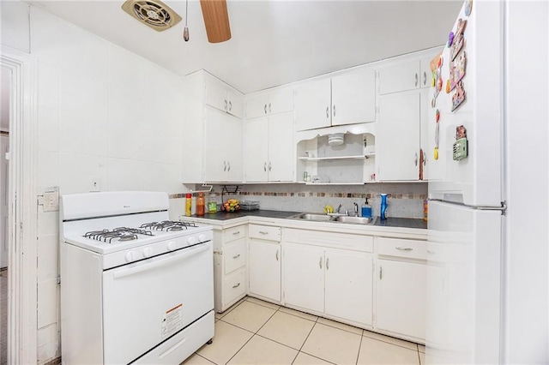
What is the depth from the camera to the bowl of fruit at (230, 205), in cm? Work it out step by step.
Edge pixels: (221, 206), (240, 206)
True size across the view ≈ 24.0 cm
Size in pixels = 240 - 221 = 19 px
Focal length ≈ 230 px
Depth = focal length · true size / size in pixels = 230 · 24.0 / 19 = 290.5 cm
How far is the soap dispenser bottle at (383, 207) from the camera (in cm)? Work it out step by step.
Edge pixels: (384, 193), (383, 220)
True size across the view ≈ 27.6 cm
Size in pixels = √((384 - 383)² + (220 - 193)²) = 27 px
Depth = focal length · true size / size in pixels = 230 · 27.6 / 27 = 235.1 cm
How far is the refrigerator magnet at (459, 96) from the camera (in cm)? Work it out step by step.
Edge pixels: (462, 80), (451, 110)
True size across the view ≈ 9.0 cm
Size in pixels = √((462 - 451)² + (110 - 80)²) = 32 px
Depth = focal length · true size / size in pixels = 230 · 9.0 / 32 = 64.7 cm
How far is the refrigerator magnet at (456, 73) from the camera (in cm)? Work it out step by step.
Edge pixels: (464, 50), (449, 90)
True size across the view ≈ 12.4 cm
Size in pixels = √((464 - 449)² + (90 - 50)²) = 43 px
Depth = focal length · true size / size in pixels = 230 · 12.4 / 43 = 66.3 cm
